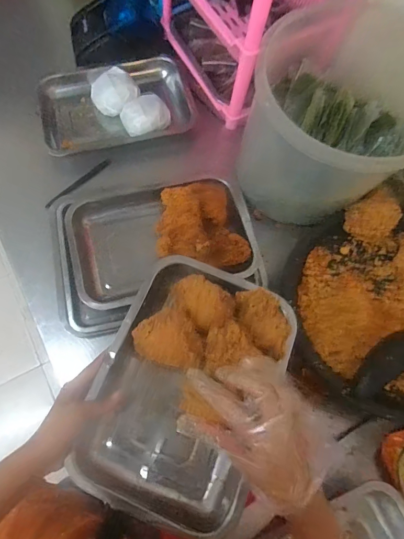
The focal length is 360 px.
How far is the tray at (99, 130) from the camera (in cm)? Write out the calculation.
Opposite edges: (41, 119), (190, 91)
Real size ≈ 31.1 cm
Size in the image = √((190 − 41)² + (119 − 91)²) = 152 px
Depth = focal length × real size ÷ size in the image = 360 × 31.1 ÷ 152 = 73.7 cm
